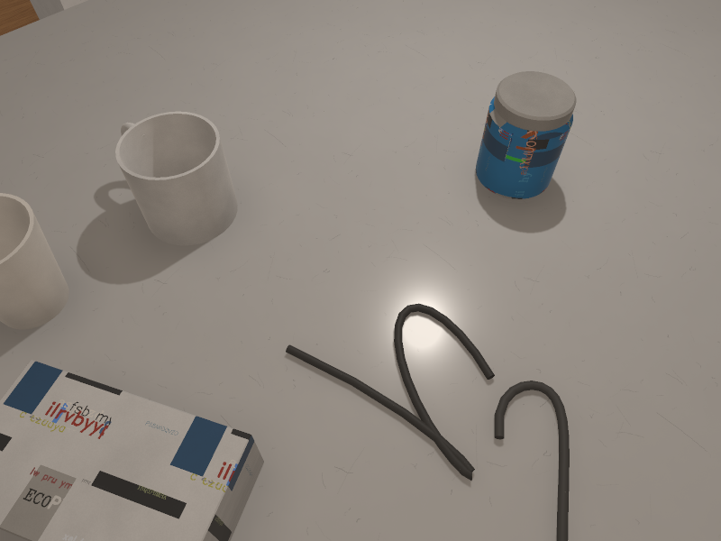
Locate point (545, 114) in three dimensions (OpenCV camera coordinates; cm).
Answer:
(15.4, -13.0, 45.6)

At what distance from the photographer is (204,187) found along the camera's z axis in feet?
1.501

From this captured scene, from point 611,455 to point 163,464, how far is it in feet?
0.989

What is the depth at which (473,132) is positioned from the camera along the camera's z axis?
1.942 ft

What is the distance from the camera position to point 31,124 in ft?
1.972

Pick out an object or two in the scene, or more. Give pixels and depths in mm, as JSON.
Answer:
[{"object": "mug", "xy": [182, 197], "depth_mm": 452}, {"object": "jar", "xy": [524, 133], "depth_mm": 467}]

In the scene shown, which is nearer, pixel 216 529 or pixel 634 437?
pixel 216 529

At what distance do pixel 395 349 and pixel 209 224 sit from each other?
0.658 feet

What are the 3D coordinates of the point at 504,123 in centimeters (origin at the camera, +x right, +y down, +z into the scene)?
(12.4, -12.7, 47.4)

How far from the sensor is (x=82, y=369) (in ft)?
1.403

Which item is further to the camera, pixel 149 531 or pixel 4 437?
pixel 4 437

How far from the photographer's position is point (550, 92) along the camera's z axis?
47.3 cm

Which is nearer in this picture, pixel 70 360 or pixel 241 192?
pixel 70 360

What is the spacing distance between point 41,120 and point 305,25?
0.339m

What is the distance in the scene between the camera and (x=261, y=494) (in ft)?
1.221

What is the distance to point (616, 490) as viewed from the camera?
37.3 centimetres

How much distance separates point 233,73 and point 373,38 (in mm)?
184

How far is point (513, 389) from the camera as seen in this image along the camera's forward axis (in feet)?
1.344
